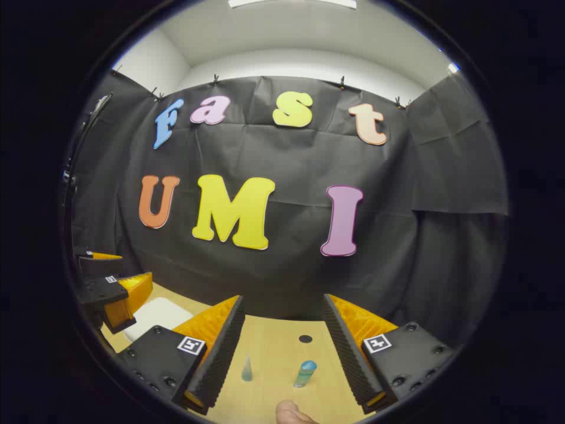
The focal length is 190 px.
Report the depth value at the blue-capped bottle located at (305,373). Report lengths in cm.

37.7 centimeters

Between the surface at (306,231) and the surface at (123,173), which is nearer the lens?

the surface at (306,231)

Compare the surface at (322,268) with the surface at (133,157): which one is closer to the camera?

the surface at (322,268)

the surface at (350,106) further than 200 centimeters from cam

no

distance camera the surface at (255,95)
Report lengths in cm.

78.2 centimeters

How far does the surface at (265,174) lie from the point of view of this shot, in cm?

77.8 centimeters

Please give distance of the surface at (350,106) from the blue-capped bottle located at (305,373). Report lengths in cm.

126.0 centimeters

